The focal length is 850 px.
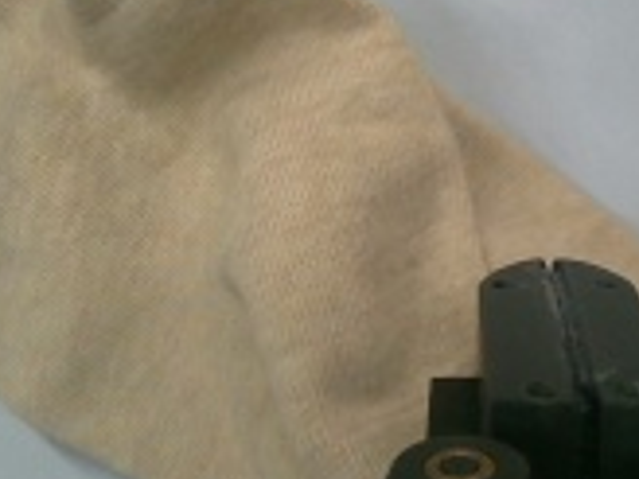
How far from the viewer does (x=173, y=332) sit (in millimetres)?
129

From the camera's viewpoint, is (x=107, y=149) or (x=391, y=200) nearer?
(x=391, y=200)

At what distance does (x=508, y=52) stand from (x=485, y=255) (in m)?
0.048

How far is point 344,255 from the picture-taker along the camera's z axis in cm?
10.6

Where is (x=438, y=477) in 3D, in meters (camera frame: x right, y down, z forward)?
(0.010, 0.019, 0.066)

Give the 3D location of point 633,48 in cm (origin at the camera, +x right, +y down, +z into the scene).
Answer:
(5.3, -3.2, 13.7)

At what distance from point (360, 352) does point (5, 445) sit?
79mm

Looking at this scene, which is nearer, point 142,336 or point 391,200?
point 391,200

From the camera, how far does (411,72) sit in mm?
122

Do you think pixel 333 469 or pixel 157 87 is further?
pixel 157 87

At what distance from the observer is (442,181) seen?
11.3cm

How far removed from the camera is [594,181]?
13.1 centimetres

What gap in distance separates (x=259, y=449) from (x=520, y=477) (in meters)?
0.054

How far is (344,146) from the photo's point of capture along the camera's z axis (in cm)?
11.5

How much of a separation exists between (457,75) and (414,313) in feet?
0.187

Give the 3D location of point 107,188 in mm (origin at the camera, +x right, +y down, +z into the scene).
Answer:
(-32, -8, 141)

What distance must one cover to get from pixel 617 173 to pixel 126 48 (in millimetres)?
78

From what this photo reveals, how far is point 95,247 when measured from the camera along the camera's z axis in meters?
0.139

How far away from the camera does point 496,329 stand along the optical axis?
84mm

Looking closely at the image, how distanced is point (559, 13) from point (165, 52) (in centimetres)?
6.5

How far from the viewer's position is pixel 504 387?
74 millimetres
